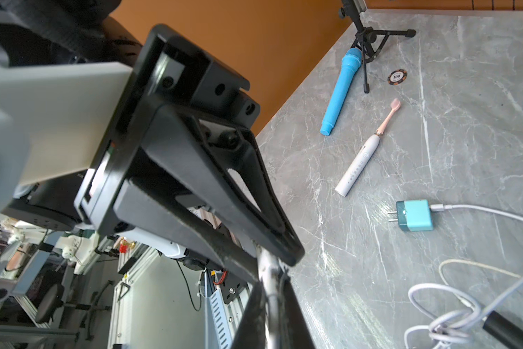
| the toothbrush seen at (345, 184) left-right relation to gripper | right |
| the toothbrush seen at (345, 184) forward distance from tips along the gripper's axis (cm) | 34 |
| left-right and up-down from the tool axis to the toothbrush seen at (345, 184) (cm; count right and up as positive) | [14, -16] |
